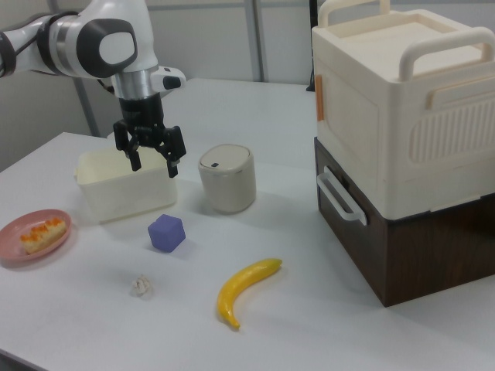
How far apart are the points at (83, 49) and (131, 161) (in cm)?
28.8
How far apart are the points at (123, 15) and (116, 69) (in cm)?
8.8
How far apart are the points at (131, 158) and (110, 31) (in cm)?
29.1
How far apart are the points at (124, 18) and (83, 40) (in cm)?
9.2
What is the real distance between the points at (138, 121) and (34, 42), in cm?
21.1
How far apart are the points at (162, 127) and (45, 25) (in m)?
0.259
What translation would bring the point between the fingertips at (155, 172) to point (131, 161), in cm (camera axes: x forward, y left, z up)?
-0.1, 4.7, 2.3
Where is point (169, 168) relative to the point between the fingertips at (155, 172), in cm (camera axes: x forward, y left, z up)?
-3.9, -3.6, 0.6
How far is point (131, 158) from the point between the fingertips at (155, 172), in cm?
5.5
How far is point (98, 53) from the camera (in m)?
0.714
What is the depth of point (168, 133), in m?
0.865
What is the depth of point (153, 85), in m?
0.832
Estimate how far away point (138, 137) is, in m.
0.898
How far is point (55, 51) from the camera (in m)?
0.729
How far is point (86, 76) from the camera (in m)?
0.744
